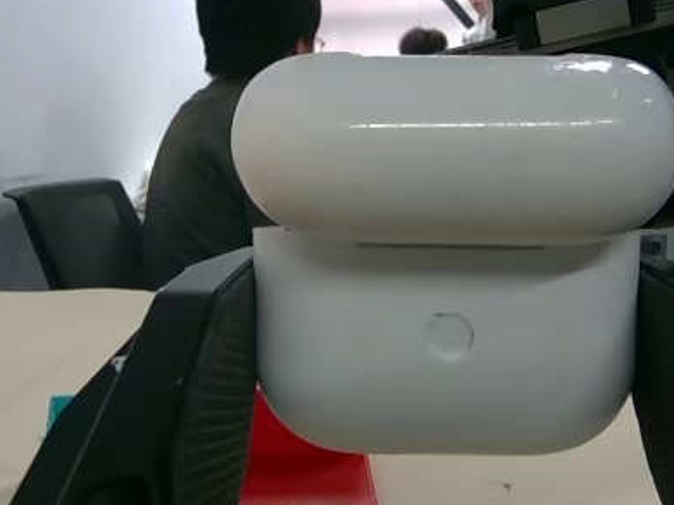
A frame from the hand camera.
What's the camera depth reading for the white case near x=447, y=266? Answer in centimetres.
Roughly 8.5 cm from the viewpoint.
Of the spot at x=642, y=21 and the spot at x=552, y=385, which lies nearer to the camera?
The spot at x=552, y=385, it seems.
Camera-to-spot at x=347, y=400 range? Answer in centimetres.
About 8.8 cm from the camera.
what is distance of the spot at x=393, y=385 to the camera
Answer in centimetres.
Somewhere near 8.7 cm.
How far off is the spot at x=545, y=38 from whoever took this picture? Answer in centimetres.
About 14.8 cm.
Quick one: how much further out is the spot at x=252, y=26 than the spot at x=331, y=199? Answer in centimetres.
The gap is 91.9 cm.
